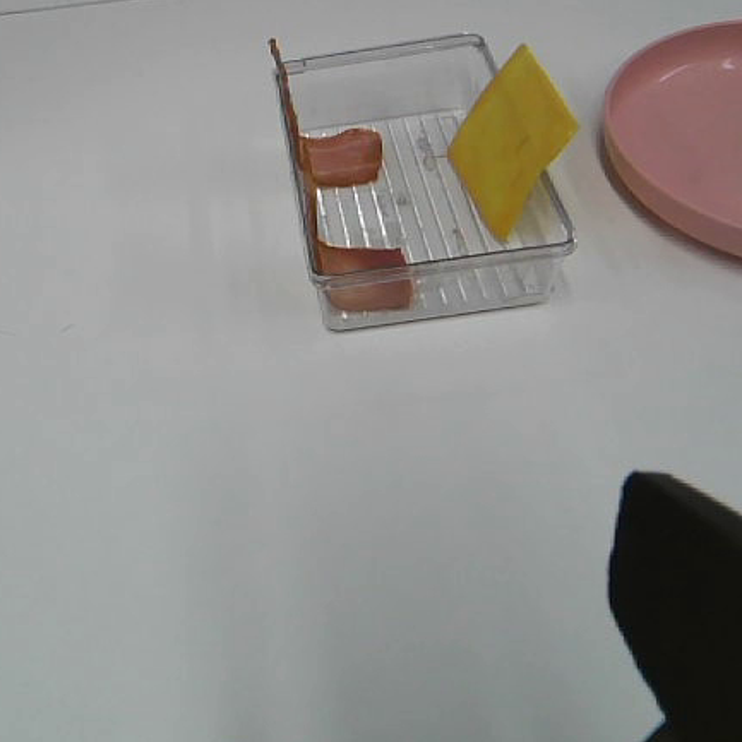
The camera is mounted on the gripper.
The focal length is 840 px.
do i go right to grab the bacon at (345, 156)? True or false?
True
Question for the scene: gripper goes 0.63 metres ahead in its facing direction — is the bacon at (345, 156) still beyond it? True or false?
False
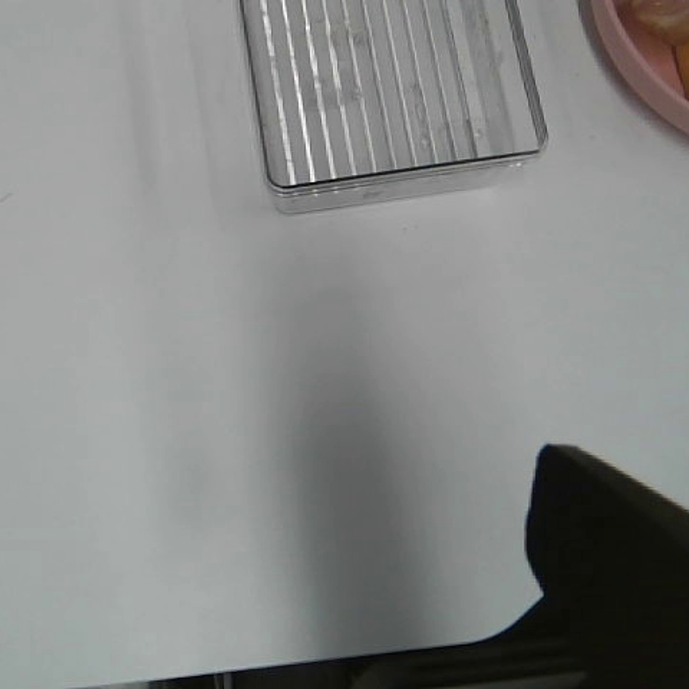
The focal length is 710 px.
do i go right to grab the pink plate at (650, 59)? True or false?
True
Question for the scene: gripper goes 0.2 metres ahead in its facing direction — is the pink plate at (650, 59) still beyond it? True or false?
True
